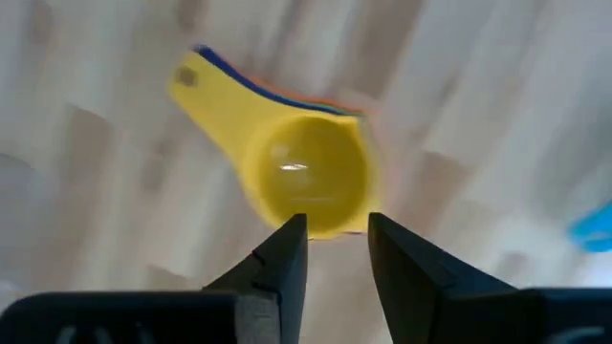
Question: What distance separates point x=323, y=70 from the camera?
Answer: approx. 22.2 cm

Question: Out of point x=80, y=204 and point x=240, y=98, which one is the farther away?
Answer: point x=80, y=204

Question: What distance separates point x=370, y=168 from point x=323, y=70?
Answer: approx. 8.7 cm

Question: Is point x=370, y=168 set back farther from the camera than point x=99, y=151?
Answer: nope

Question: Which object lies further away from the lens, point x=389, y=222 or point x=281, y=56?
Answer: point x=281, y=56

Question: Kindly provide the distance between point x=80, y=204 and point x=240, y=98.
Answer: approx. 18.8 cm

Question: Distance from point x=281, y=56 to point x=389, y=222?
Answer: approx. 16.7 cm

